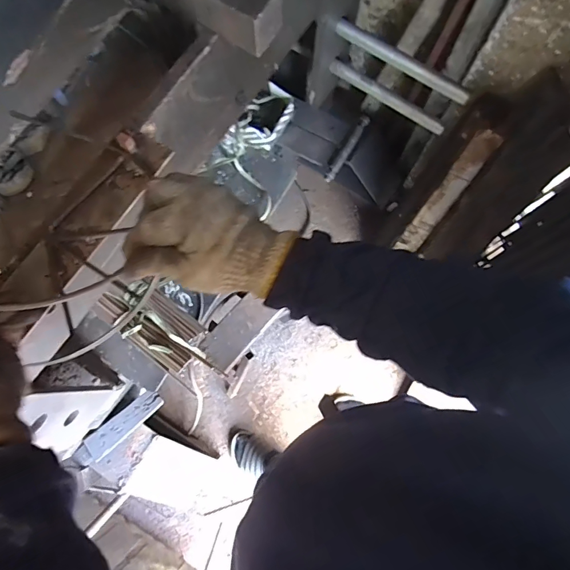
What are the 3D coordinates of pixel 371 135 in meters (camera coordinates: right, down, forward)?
(0.255, -0.440, 1.235)

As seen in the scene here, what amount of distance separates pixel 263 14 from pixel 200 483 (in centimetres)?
121.1

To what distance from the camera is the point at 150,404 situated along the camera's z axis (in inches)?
40.85

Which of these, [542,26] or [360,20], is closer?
[542,26]

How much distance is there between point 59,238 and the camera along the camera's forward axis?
407 mm

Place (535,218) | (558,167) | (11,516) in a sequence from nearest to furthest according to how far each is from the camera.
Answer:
(11,516), (558,167), (535,218)

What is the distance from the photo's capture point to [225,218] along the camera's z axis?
0.340 metres

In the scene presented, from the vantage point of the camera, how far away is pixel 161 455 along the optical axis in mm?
1223

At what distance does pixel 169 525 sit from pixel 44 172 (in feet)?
4.057

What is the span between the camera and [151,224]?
33.6 cm

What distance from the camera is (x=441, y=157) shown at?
103.5 centimetres

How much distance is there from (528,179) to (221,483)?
1.139 m

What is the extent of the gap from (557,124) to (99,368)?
3.342 ft

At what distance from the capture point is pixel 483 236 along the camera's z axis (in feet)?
3.552

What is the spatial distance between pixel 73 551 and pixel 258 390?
3.340 feet

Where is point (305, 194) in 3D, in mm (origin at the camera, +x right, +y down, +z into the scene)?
(69, -306, 1416)

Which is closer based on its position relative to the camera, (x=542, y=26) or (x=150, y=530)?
(x=542, y=26)

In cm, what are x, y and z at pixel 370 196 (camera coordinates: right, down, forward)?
(26.3, -27.2, 128.9)

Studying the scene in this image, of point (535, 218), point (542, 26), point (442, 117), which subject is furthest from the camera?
point (535, 218)

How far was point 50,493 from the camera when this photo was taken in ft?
0.977

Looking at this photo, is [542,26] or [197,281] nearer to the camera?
[197,281]

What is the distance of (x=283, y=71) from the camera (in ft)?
3.680
